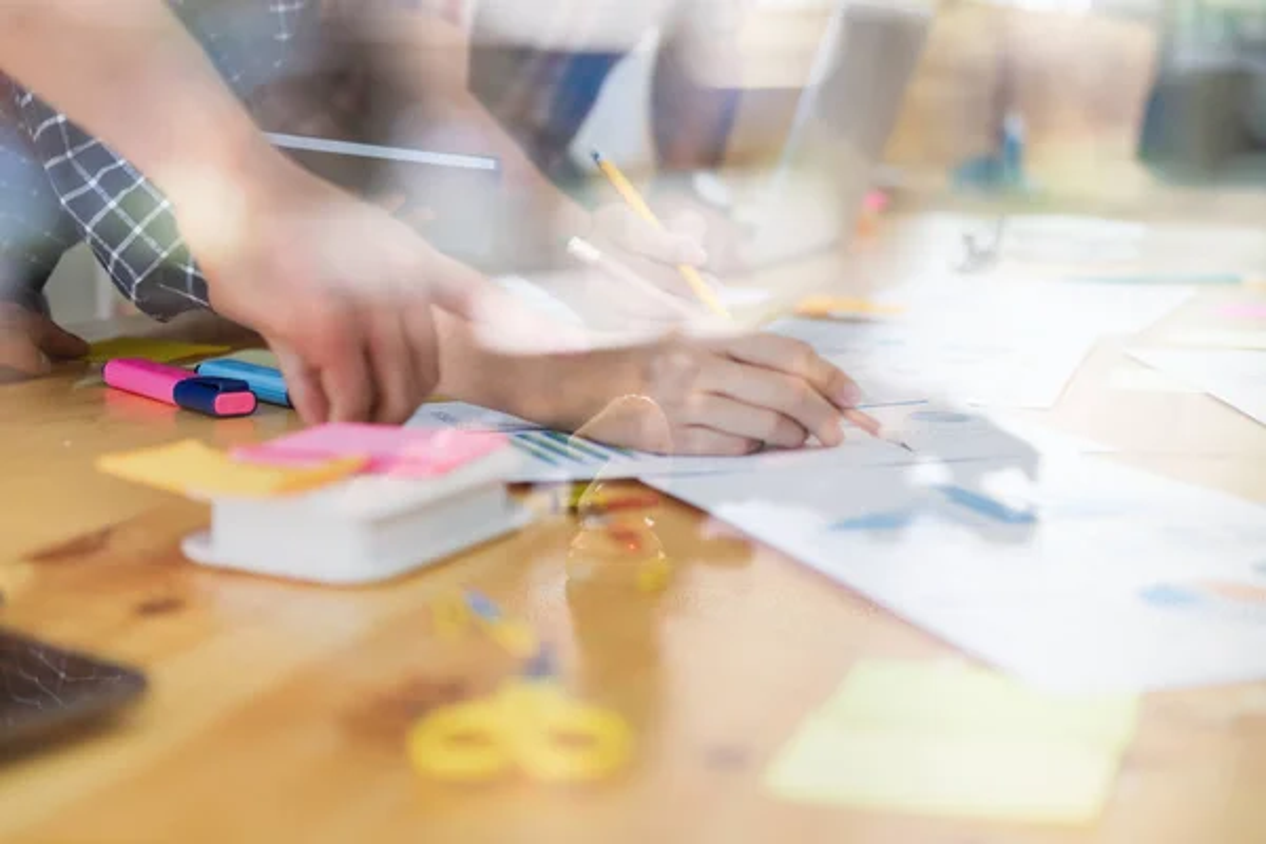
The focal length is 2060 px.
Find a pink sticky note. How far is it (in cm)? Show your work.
Pixel: (378, 448)
Edges: (235, 450), (503, 446)
Size in pixels = √((503 - 235)² + (450 - 446)²) = 268 px
Real size ≈ 8.4 cm
Depth = focal length × real size / size in pixels = 2060 × 8.4 / 268 = 64.6 cm
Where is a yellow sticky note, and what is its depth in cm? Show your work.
Pixel: (956, 745)
Edges: (788, 745), (1121, 750)
Size in pixels = √((1121 - 788)² + (750 - 745)²) = 333 px
Real size ≈ 8.4 cm
Depth = focal length × real size / size in pixels = 2060 × 8.4 / 333 = 52.0 cm
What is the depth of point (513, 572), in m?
0.629
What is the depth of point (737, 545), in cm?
65.3
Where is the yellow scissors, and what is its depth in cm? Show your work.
Pixel: (522, 733)
Edges: (410, 739), (629, 731)
Size in pixels = √((629 - 410)² + (739 - 731)²) = 219 px
Real size ≈ 5.5 cm
Depth = focal length × real size / size in pixels = 2060 × 5.5 / 219 = 51.7 cm
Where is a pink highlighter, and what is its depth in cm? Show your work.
Pixel: (180, 387)
Edges: (102, 370), (254, 404)
Size in pixels = √((254 - 102)² + (404 - 370)²) = 156 px
Real size ≈ 6.4 cm
Depth = focal length × real size / size in pixels = 2060 × 6.4 / 156 = 84.5 cm
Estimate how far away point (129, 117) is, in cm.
72.5
